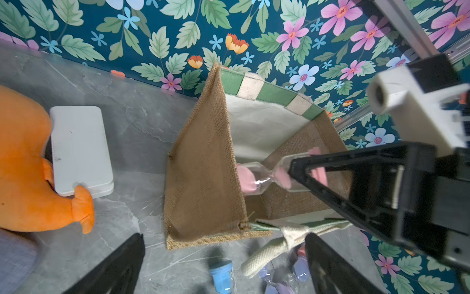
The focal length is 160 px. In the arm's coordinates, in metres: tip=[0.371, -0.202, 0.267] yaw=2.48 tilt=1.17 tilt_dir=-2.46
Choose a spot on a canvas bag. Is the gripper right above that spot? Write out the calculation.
Canvas bag: pixel (265, 111)
Spot straight below the gripper: (154, 264)
Gap right in the picture: about 0.113 m
Gap up in the picture: about 0.220 m
Picture right, in the arm's axes = (cos(yaw), sin(yaw)) = (cos(2.48), sin(2.48)) = (-0.789, 0.614)
Picture up, in the arm's axes = (-sin(yaw), cos(yaw)) = (-0.614, -0.789)
Move = gap right * picture right + gap up * picture up = 0.113 * (-0.789, 0.614) + 0.220 * (-0.614, -0.789) = (-0.224, -0.104) m
Target = tip + move = (0.371, -0.202) + (-0.224, -0.104) = (0.147, -0.306) m
Length of the move = sqrt((-0.224)^2 + (-0.104)^2) = 0.247 m
Lined up (within 0.02 m)? 0.247 >= 0.02, so no
